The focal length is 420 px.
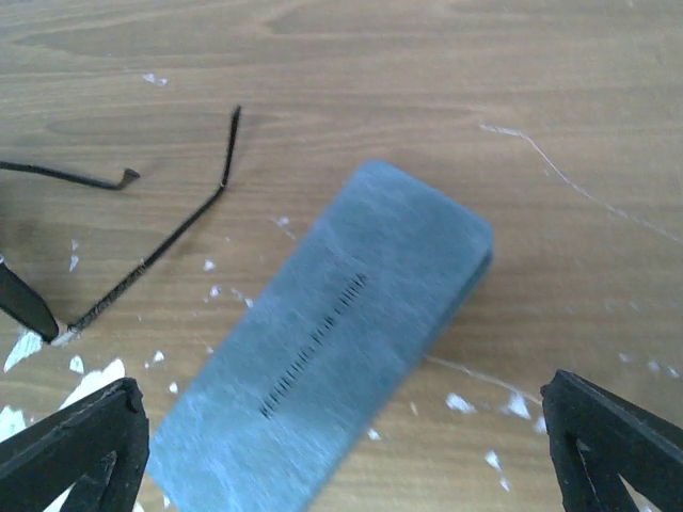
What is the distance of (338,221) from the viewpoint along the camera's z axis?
0.176m

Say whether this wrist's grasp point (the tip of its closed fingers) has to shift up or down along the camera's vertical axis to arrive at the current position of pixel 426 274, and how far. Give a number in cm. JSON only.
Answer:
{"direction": "up", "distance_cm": 2.6}

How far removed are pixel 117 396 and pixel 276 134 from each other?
0.179 m

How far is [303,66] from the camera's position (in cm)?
24.4

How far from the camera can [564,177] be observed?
197 mm

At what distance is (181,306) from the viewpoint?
0.707ft

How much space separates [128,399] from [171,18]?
276 millimetres

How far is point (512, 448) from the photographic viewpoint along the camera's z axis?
170 millimetres

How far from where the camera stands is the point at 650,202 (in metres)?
0.187

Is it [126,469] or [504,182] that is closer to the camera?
[126,469]

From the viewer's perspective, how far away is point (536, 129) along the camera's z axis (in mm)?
207

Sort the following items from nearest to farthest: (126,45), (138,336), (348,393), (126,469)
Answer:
(126,469)
(348,393)
(138,336)
(126,45)

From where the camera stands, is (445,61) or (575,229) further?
(445,61)

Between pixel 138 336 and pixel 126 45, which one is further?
pixel 126 45

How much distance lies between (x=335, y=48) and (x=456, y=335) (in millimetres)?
176

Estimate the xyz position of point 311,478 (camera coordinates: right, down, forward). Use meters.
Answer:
(-0.012, 0.080, 0.150)

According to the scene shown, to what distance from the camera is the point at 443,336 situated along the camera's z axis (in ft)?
0.615

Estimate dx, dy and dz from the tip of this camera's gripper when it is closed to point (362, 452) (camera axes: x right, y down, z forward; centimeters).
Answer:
(0.8, 5.2, 8.4)

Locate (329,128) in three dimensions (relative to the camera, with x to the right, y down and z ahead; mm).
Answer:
(-8, -71, 229)

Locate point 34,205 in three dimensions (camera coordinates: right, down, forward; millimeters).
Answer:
(-189, -32, 253)

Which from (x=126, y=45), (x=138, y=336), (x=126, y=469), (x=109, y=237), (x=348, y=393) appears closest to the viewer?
(x=126, y=469)

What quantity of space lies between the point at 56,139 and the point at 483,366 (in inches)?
11.28

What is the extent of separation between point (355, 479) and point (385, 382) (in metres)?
0.054

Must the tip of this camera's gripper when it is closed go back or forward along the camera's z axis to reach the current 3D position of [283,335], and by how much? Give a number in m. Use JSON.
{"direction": "forward", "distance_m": 0.071}

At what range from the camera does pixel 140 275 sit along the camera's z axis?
22.2cm

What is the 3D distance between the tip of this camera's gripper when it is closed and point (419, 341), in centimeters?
6.7

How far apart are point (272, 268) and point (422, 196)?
8.5cm
